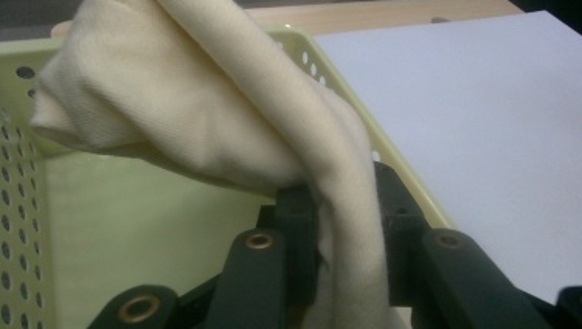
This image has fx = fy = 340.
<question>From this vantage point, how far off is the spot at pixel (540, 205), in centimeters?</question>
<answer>31.5</answer>
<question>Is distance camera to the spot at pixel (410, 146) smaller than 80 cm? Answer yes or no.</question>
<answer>yes</answer>
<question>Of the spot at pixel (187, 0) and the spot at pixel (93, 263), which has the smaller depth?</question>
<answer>spot at pixel (187, 0)</answer>
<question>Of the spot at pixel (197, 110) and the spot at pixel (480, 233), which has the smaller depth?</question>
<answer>spot at pixel (197, 110)</answer>
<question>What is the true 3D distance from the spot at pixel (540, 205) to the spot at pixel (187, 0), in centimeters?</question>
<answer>36.4</answer>
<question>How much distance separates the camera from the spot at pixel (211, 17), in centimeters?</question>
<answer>7.8</answer>
